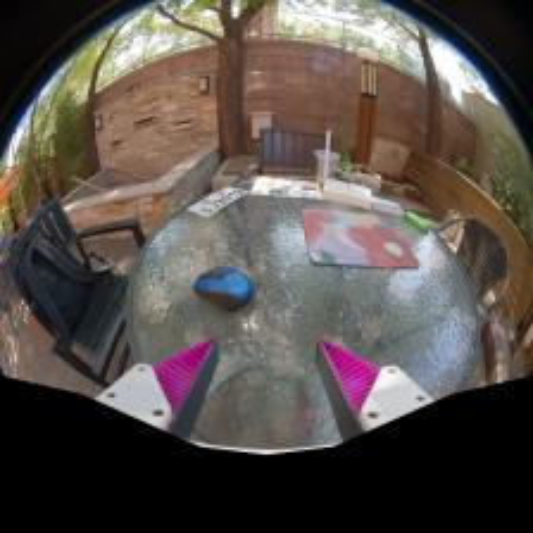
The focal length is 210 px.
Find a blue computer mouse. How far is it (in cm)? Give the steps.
Location: (224, 289)
Edges: (215, 302), (235, 269)
Apparent size = √((235 - 215)² + (302 - 269)²) = 39 px
Physical size ≈ 5.4 cm
Depth = focal length · physical size / apparent size = 210 · 5.4 / 39 = 29.1 cm
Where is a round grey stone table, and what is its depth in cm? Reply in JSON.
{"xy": [286, 322], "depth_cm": 27.4}
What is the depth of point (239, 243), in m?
0.403
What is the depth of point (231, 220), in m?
0.467
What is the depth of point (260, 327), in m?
0.268
